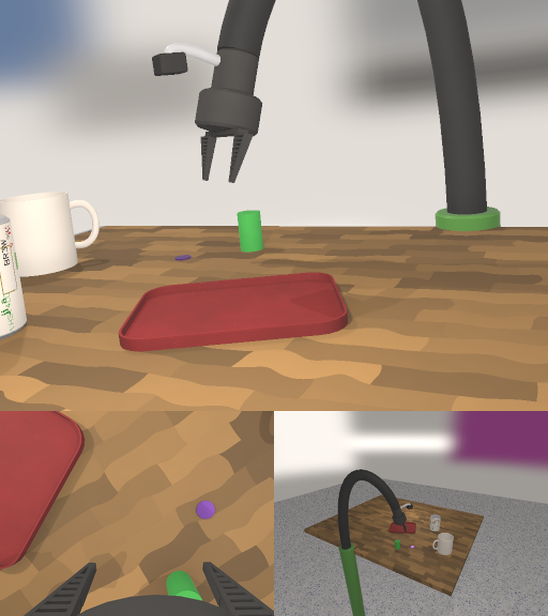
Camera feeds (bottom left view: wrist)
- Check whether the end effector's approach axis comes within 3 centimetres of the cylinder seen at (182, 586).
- No
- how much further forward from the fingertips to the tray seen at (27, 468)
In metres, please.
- Looks like 0.125 metres.
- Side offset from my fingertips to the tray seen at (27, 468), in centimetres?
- 14.4 centimetres left, roughly.
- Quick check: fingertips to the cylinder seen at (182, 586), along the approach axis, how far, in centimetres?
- The cylinder seen at (182, 586) is 4.8 centimetres ahead.
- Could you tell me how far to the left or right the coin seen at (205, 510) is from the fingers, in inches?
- Looks like 2.7 inches right.
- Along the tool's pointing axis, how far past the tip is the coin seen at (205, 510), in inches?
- The coin seen at (205, 510) is 4.2 inches ahead.
